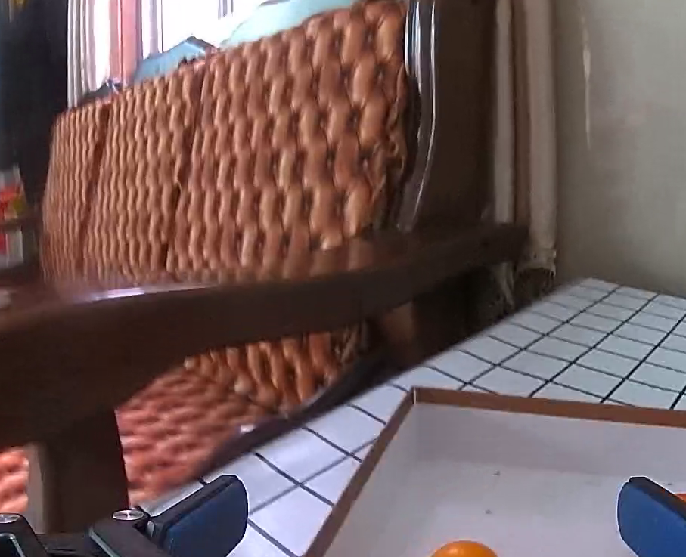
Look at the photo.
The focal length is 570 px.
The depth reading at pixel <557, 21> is 0.629 meters.
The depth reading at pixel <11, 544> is 0.078 meters.
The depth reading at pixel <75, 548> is 0.083 meters.
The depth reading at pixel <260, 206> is 0.760 meters.
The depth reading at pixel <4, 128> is 1.769 meters.
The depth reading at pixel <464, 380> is 0.412 meters.
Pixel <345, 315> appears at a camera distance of 0.463 meters.
